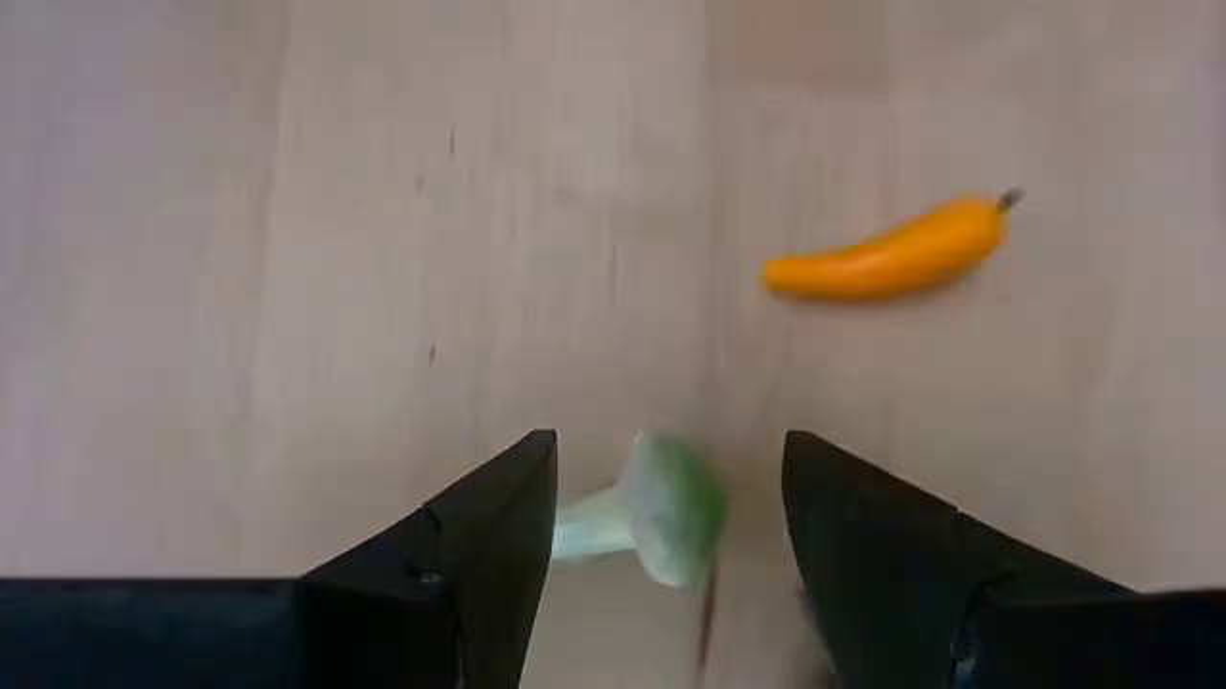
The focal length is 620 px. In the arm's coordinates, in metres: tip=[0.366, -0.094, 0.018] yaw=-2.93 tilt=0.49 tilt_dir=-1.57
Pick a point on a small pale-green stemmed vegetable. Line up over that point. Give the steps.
Small pale-green stemmed vegetable: at (659, 508)
Going straight down, the gripper lands at: (668, 456)
Gap right in the picture ~ -0.002 m
Gap up in the picture ~ -0.009 m
Picture right, in the arm's axes = (cos(yaw), sin(yaw)) = (cos(-2.93), sin(-2.93)) = (-0.978, -0.210)
Picture up, in the arm's axes = (-sin(yaw), cos(yaw)) = (0.210, -0.978)
Move = gap right * picture right + gap up * picture up = -0.002 * (-0.978, -0.210) + (-0.009) * (0.210, -0.978) = (0.000, 0.009) m
Goal = tip + move = (0.366, -0.094) + (0.000, 0.009) = (0.366, -0.085) m
Distance to move = sqrt(0.000**2 + 0.009**2) = 0.009 m
Already lined up (within 0.02 m)? 0.009 < 0.02, so yes
